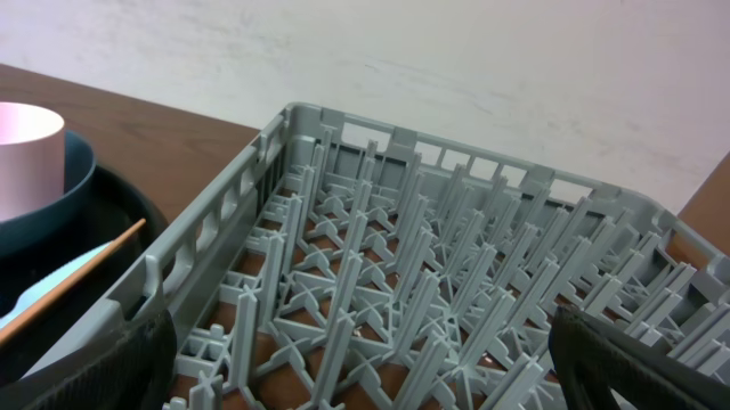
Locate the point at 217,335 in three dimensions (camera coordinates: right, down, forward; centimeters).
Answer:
(-10.3, 9.5, 26.4)

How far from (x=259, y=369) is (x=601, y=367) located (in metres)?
0.232

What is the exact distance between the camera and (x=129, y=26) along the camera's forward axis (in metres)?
0.537

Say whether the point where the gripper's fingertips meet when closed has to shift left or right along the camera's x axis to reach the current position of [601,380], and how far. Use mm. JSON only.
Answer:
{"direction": "right", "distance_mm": 47}

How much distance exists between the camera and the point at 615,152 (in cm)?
56.0

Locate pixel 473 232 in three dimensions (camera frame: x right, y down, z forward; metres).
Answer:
(0.114, 0.030, 0.374)

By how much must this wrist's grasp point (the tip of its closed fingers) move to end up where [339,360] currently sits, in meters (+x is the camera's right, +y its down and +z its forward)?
(-0.013, 0.062, 0.132)

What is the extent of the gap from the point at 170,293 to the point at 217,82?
437mm

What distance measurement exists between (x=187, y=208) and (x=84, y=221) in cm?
17.2

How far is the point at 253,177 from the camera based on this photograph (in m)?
0.342

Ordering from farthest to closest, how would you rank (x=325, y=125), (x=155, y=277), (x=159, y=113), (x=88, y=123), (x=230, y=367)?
(x=159, y=113), (x=88, y=123), (x=325, y=125), (x=230, y=367), (x=155, y=277)

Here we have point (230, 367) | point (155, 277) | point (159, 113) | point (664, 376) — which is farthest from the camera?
point (159, 113)

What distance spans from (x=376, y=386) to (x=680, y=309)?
1.093 ft

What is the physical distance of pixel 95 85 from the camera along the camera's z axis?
585 mm

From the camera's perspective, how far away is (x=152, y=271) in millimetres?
188

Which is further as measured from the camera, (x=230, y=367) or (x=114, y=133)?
(x=114, y=133)

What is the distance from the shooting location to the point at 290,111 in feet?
1.392

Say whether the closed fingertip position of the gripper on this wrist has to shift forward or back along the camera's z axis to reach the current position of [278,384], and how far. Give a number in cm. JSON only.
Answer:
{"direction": "forward", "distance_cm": 16.0}

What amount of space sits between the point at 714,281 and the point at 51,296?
1.807 feet

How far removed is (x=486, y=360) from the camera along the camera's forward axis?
12.31 inches

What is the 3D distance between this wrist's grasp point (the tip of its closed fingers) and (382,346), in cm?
21.6

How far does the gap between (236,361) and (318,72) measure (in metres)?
0.425

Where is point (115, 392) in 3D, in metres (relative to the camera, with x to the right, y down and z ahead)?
(-0.047, 0.036, 0.070)

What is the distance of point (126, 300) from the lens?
6.78 inches

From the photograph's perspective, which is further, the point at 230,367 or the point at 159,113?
the point at 159,113

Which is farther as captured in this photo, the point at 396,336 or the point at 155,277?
the point at 396,336

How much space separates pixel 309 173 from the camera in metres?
0.364
